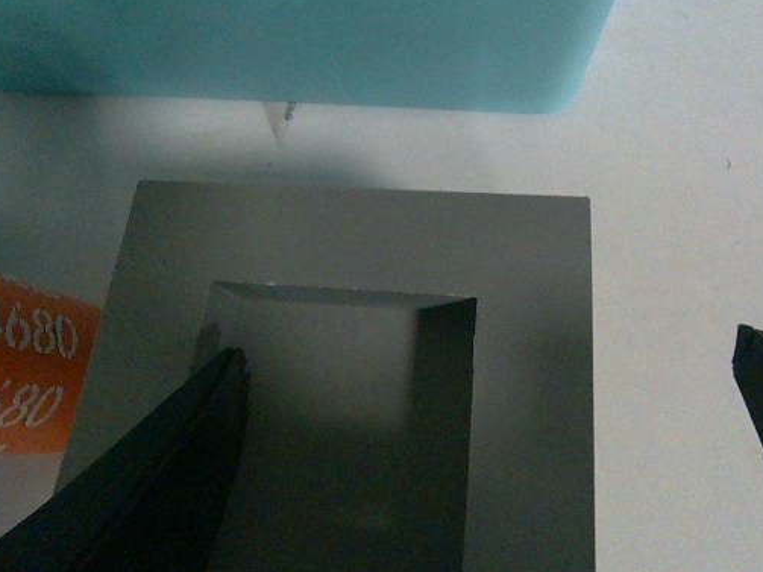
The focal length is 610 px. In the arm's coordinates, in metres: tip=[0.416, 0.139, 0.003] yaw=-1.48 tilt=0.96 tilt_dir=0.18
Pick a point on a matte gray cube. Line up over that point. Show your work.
Matte gray cube: pixel (525, 269)
Where the gripper would land: (464, 355)
Offset right in the picture ≈ 0.011 m
Offset up in the picture ≈ 0.015 m
Picture right, in the arm's axes = (cos(yaw), sin(yaw)) = (cos(-1.48), sin(-1.48)) = (0.091, -0.996)
Picture up, in the arm's axes = (-sin(yaw), cos(yaw)) = (0.996, 0.091)
Move = offset right * picture right + offset up * picture up = 0.011 * (0.091, -0.996) + 0.015 * (0.996, 0.091) = (0.016, -0.010) m
New position = tip + move = (0.416, 0.139) + (0.016, -0.010) = (0.432, 0.129) m
Length of the move = sqrt(0.016^2 + (-0.010)^2) = 0.019 m
Lined up already (within 0.02 m)? 0.019 < 0.02, so yes
